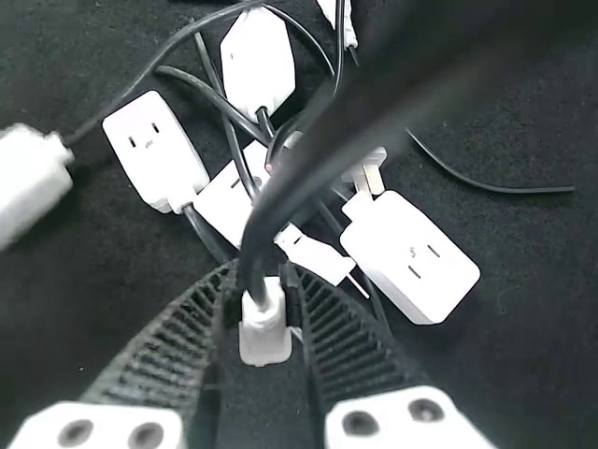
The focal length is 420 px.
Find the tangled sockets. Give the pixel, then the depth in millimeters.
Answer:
[154, 151], 179 millimeters

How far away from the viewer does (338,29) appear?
0.203 m

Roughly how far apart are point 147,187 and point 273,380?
0.311 ft

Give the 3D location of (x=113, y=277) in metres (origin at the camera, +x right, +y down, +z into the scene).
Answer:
(-0.079, 0.026, 0.188)

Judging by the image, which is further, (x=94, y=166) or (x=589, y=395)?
(x=94, y=166)

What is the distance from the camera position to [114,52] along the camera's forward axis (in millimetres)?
219

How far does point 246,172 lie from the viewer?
0.176 meters

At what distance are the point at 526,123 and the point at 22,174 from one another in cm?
22.1

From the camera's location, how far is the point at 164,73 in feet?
0.694

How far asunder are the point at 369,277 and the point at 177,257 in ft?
0.276

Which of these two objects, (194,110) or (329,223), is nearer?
(329,223)

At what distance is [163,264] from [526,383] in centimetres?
15.6

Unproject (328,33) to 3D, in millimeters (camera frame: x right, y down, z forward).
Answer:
(18, -93, 213)

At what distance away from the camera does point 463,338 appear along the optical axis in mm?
171

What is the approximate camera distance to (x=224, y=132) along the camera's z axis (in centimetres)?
20.2

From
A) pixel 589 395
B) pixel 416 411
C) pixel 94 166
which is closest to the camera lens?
pixel 416 411

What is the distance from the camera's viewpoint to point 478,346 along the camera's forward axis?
17.0cm

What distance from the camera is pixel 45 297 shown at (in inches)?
7.39
